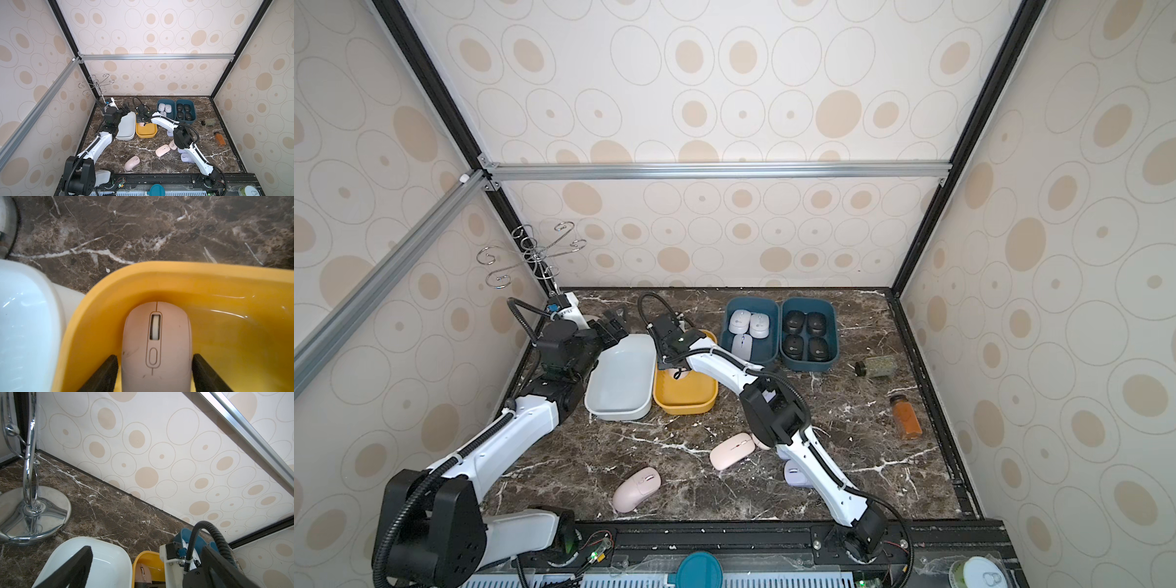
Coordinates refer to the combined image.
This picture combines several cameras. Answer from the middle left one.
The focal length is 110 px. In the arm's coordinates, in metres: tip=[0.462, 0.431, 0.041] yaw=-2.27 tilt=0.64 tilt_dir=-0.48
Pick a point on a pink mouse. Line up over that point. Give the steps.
Pink mouse: at (156, 346)
Going straight down, the gripper lands at: (155, 360)
Gap right in the picture ≈ 0.003 m
Gap up in the picture ≈ 0.015 m
Picture right, in the arm's axes = (cos(yaw), sin(yaw)) = (cos(-2.27), sin(-2.27)) = (-0.644, -0.765)
Picture up, in the arm's axes = (-sin(yaw), cos(yaw)) = (0.765, -0.644)
Move = gap right · picture right + gap up · picture up = 0.003 · (-0.644, -0.765) + 0.015 · (0.765, -0.644) = (0.010, -0.012) m
Goal = tip + move = (0.462, 0.431) + (0.010, -0.012) = (0.472, 0.419) m
Length of the move = √(0.010² + (-0.012)²) = 0.016 m
Lined up already (within 0.02 m)? 0.016 < 0.02, so yes
